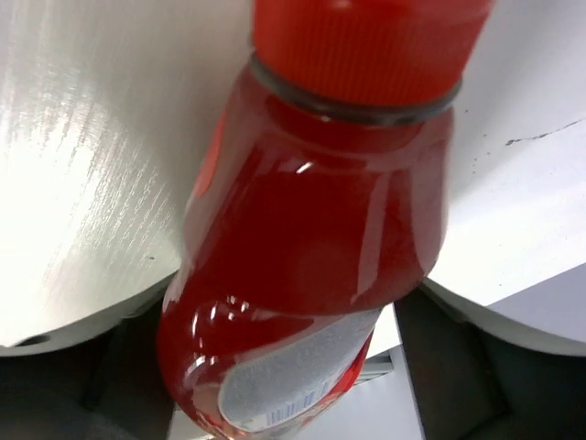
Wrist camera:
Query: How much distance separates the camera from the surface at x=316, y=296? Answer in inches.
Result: Roughly 3.4 inches.
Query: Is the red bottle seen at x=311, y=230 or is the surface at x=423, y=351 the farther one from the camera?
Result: Farther: the surface at x=423, y=351
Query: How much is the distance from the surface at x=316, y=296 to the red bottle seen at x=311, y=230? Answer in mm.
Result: Somewhere around 17 millimeters.
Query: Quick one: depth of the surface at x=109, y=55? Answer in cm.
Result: It's roughly 6.9 centimeters from the lens.
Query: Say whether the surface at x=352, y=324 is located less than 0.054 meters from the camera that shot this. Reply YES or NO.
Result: NO
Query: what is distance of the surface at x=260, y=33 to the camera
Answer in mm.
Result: Roughly 71 millimeters.
